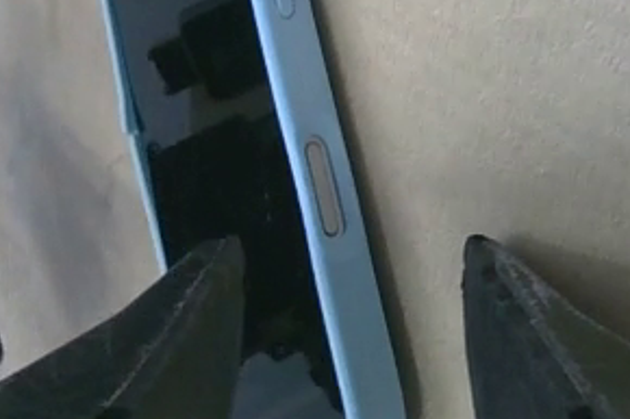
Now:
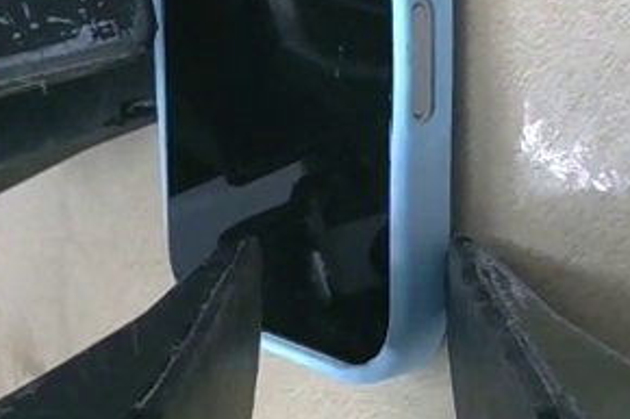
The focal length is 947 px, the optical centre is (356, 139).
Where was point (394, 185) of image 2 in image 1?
[319, 292]
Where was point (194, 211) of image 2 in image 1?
hidden
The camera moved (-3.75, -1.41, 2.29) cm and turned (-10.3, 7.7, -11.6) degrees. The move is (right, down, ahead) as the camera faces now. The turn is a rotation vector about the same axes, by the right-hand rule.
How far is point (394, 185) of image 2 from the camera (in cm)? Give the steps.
Match in image 1: (319, 292)
Lens distortion: small
Without the rotation = (319, 292) rotated by (10.3, -7.7, 11.6) degrees = (179, 99)
Shift in x = 179 - 394 = -215 px
Pixels from centre = 179 - 356 = -177 px
Depth = (focal length * move right - pixels from centre * move ahead) / shift = (947 * (-3.75) - (-177) * 2.29) / (-215) = (-3551.25 - (-405.33)) / (-215) = -3145.92 / (-215) = 14.6 cm
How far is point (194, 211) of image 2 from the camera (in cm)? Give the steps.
Match in image 1: hidden, so can't triangulate
Depth by eye ~ 18.6 cm
